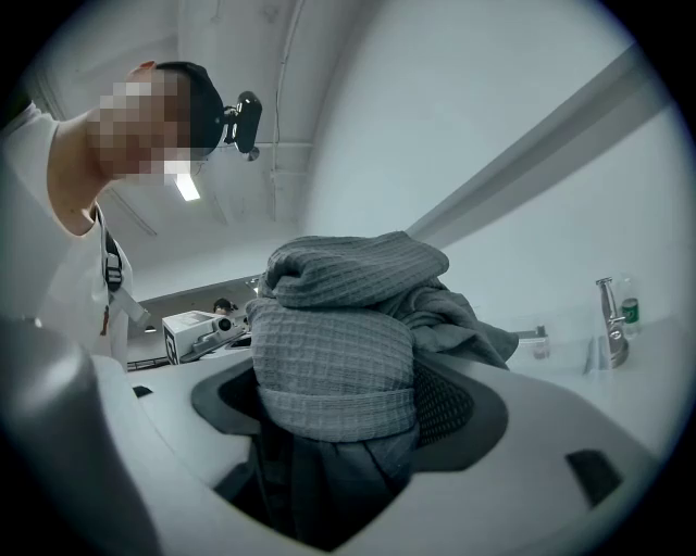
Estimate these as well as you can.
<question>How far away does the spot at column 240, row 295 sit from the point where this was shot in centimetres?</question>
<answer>Roughly 426.3 cm.</answer>
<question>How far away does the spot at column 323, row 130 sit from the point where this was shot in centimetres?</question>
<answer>Roughly 130.0 cm.</answer>
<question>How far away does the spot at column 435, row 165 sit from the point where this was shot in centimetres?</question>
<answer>Roughly 55.6 cm.</answer>
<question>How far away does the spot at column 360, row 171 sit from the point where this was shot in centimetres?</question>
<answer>Roughly 101.3 cm.</answer>
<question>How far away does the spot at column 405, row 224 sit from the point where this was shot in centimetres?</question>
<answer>Roughly 80.2 cm.</answer>
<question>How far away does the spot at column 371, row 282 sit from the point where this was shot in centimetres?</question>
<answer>Roughly 6.9 cm.</answer>
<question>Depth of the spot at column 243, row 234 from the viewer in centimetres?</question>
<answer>Estimated at 267.2 cm.</answer>
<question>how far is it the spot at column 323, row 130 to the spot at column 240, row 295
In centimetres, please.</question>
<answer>Straight line: 453.2 cm.</answer>
